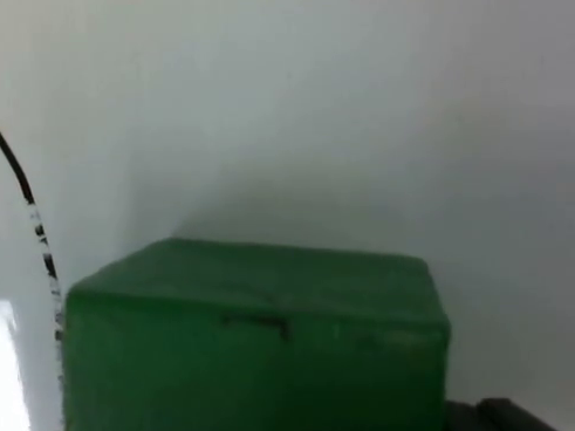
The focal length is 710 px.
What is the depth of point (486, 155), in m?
0.126
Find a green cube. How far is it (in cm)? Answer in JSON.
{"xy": [253, 384], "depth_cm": 9.1}
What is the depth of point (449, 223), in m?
0.129
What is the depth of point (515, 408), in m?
0.114
